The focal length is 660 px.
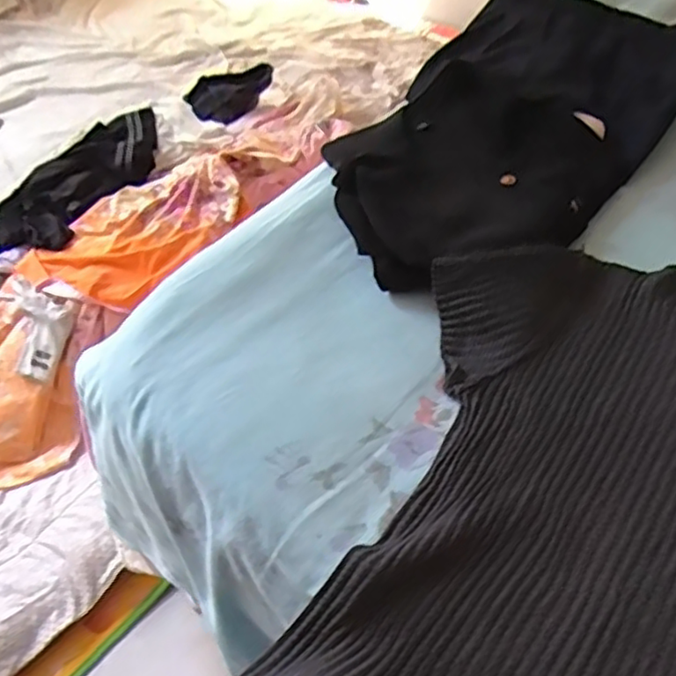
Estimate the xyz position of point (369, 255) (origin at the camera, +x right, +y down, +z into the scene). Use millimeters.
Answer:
(32, -83, 666)

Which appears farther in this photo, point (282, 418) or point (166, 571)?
point (166, 571)

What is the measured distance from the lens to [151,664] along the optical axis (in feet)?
3.037

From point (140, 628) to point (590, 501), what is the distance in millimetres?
729

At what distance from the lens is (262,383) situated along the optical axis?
1.916 feet

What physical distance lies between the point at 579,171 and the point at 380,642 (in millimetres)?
513

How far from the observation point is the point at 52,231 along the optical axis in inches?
50.61

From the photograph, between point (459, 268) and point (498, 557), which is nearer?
point (498, 557)

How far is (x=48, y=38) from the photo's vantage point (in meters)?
2.101

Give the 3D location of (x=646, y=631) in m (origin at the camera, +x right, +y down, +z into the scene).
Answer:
(0.209, 0.199, 0.424)

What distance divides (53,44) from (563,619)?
218.8 cm

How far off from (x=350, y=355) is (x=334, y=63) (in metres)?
1.331

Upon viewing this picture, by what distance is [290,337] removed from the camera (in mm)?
619

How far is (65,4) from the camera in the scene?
2315 millimetres

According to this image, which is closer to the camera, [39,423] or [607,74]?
[607,74]

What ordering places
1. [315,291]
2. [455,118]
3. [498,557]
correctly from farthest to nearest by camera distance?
[455,118] > [315,291] > [498,557]

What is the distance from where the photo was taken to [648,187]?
27.88 inches

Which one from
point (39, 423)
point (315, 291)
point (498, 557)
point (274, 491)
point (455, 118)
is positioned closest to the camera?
point (498, 557)

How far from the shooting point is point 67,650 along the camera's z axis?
95.1 centimetres

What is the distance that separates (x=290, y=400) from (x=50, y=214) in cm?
92.4

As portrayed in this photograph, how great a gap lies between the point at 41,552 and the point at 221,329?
0.601 m

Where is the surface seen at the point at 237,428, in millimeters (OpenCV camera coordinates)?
(-85, 77, 559)

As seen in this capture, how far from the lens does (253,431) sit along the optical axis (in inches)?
21.85
